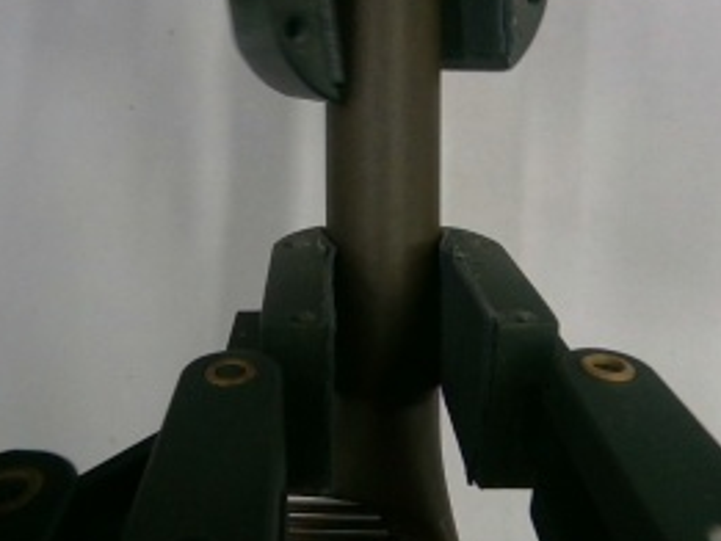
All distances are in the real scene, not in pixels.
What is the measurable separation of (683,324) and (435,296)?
0.410 ft

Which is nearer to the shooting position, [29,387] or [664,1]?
[29,387]

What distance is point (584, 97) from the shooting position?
0.598ft

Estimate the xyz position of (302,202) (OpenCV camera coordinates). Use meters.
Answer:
(-0.016, -0.019, 0.168)

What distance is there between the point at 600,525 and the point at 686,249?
14.9 cm

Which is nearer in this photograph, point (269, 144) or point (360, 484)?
point (360, 484)

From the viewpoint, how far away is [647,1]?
18.8 centimetres

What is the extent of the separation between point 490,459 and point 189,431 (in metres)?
0.04

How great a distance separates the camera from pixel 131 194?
0.16 m

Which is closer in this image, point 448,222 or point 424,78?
point 424,78

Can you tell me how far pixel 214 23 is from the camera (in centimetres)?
16.9

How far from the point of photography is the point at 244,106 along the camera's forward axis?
168 mm

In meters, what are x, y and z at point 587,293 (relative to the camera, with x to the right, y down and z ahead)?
(0.066, 0.007, 0.176)

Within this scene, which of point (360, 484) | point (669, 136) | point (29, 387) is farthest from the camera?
point (669, 136)

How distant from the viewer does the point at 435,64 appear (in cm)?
9.0

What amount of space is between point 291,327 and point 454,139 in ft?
0.40

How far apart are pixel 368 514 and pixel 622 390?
0.133ft

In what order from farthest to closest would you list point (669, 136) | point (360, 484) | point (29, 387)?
1. point (669, 136)
2. point (29, 387)
3. point (360, 484)

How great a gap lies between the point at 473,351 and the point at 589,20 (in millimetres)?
150

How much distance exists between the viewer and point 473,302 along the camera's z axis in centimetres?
7.5

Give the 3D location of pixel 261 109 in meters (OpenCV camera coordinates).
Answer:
(-0.028, -0.045, 0.168)

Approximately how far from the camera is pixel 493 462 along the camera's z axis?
0.251ft

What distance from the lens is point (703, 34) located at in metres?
0.19
